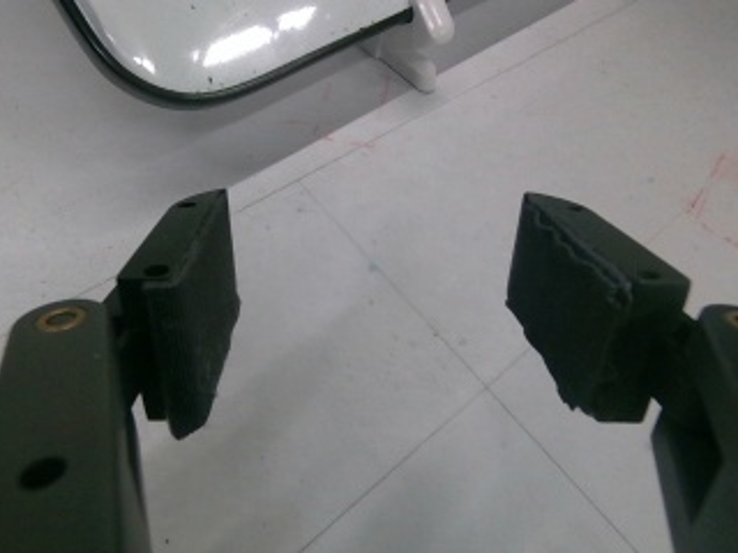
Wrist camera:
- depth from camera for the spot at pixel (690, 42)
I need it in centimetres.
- Roughly 25.5 cm.
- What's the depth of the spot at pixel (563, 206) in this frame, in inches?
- Approximately 4.0 in.
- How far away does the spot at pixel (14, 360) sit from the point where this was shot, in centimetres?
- Roughly 6.4 cm from the viewpoint.
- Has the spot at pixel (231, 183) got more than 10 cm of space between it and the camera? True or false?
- True.
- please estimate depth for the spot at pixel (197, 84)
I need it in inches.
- About 5.7 in from the camera.
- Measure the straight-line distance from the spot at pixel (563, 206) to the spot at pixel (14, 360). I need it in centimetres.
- Straight line: 9.8 cm.
